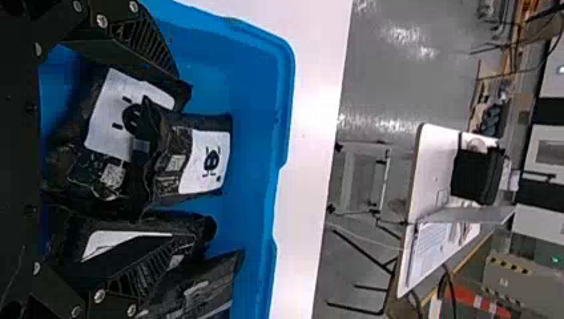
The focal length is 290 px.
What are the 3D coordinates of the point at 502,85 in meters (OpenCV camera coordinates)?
(3.358, -1.115, 4.355)

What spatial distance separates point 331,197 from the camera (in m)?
1.852

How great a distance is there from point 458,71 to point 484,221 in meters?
2.923

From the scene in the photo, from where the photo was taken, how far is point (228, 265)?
11.05 inches

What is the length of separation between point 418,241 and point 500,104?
4703 mm

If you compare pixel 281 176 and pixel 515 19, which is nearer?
pixel 281 176

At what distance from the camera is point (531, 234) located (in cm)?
689.3

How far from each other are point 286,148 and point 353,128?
5.761 ft

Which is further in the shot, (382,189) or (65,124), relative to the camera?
(382,189)

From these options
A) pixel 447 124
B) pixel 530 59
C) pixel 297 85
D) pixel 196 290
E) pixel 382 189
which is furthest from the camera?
pixel 530 59

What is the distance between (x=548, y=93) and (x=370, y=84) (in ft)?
22.639

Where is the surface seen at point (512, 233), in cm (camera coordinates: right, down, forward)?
(577.2, 188.0, 713.9)

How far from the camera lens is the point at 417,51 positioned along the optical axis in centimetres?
241.1

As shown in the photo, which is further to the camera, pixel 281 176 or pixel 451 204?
pixel 451 204

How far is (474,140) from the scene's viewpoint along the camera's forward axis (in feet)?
4.345

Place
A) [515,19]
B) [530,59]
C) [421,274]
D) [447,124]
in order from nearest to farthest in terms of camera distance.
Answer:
1. [421,274]
2. [447,124]
3. [515,19]
4. [530,59]

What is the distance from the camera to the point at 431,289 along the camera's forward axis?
389.4 cm

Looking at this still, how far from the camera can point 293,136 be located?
0.401 metres

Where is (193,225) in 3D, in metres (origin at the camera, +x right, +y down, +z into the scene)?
(-0.087, 0.065, 0.281)

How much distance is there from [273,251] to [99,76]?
0.728ft

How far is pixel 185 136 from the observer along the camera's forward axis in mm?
221

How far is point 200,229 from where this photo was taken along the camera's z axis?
286 millimetres

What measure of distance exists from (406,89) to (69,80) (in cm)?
254.7
